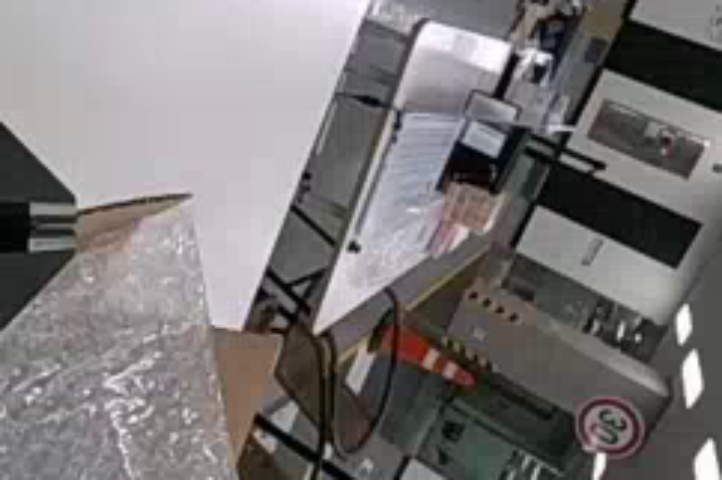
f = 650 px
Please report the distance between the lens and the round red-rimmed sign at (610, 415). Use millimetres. The round red-rimmed sign at (610, 415) sits about 4543 millimetres away.
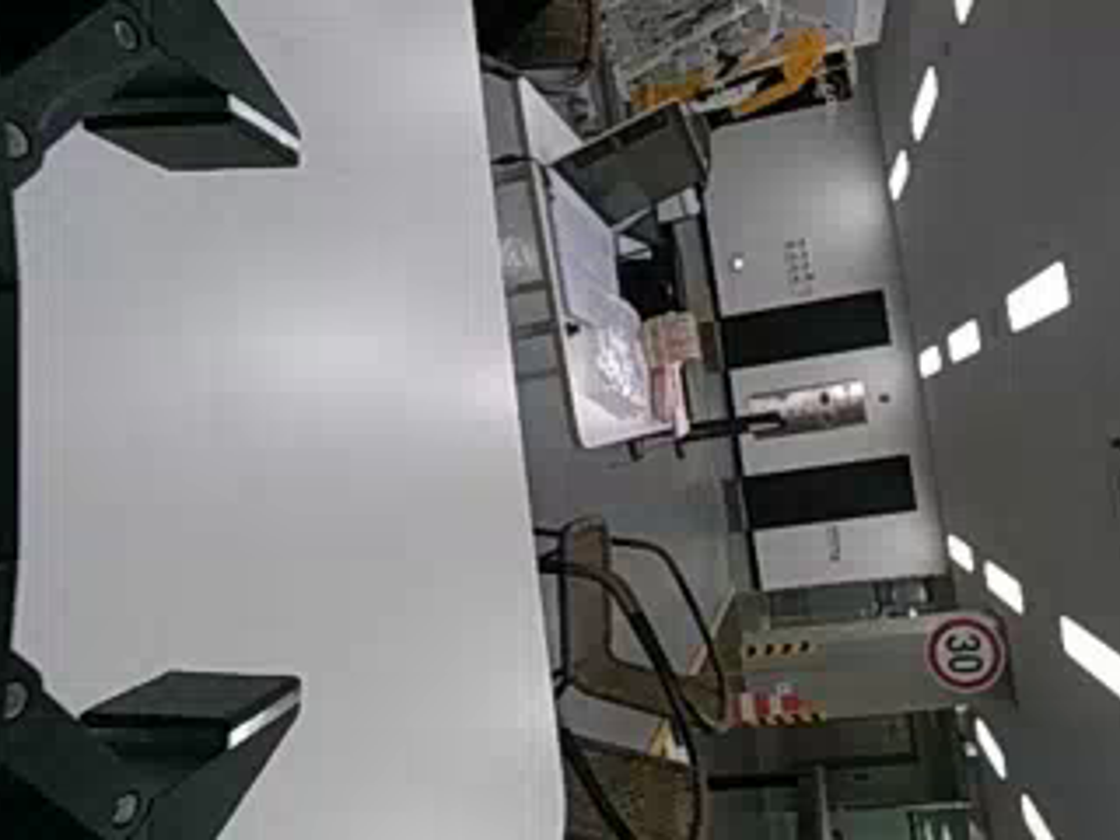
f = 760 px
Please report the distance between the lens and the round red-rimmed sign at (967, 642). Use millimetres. The round red-rimmed sign at (967, 642) sits about 4492 millimetres away.
